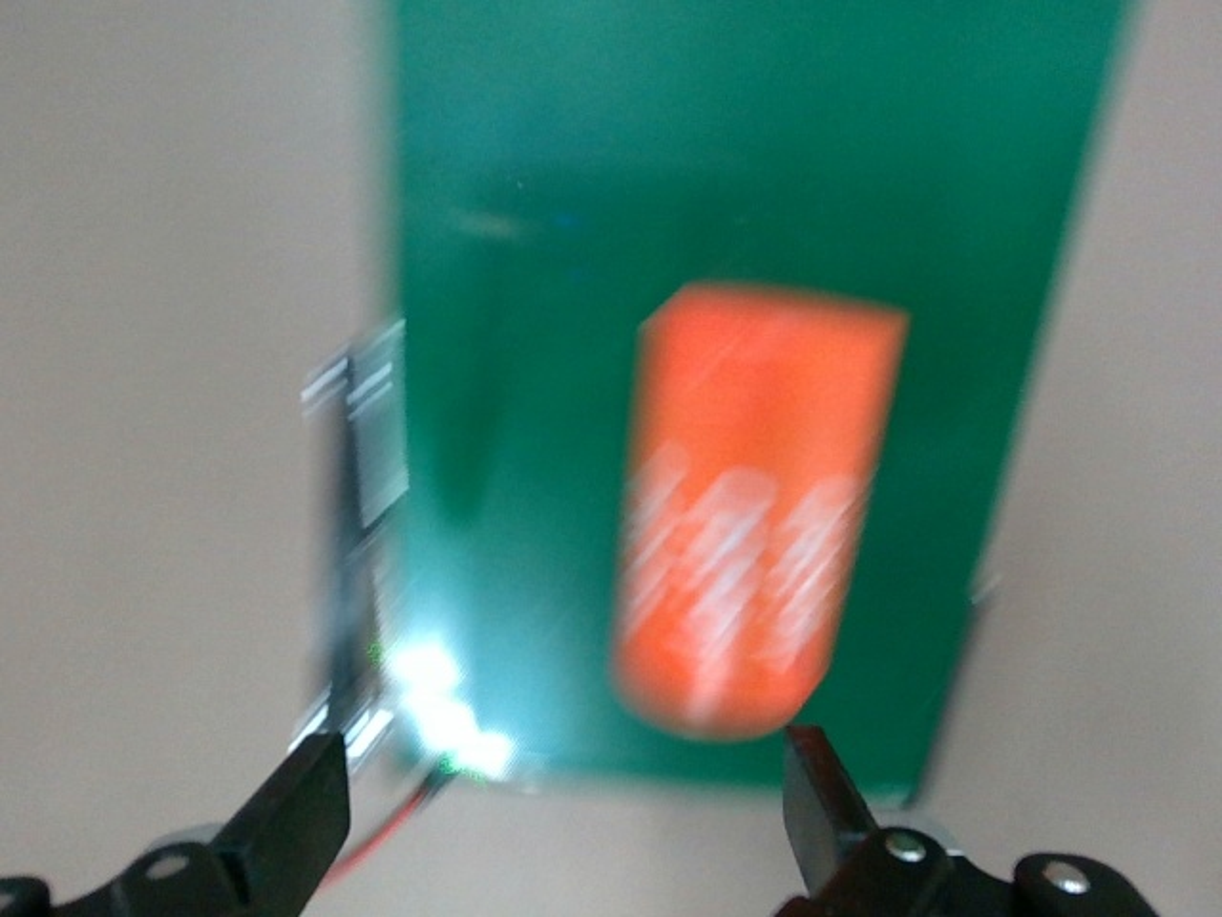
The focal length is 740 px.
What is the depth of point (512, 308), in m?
0.170
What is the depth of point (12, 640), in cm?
29.1
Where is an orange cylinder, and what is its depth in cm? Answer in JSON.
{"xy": [766, 383], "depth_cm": 15.5}
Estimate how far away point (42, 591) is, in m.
0.283
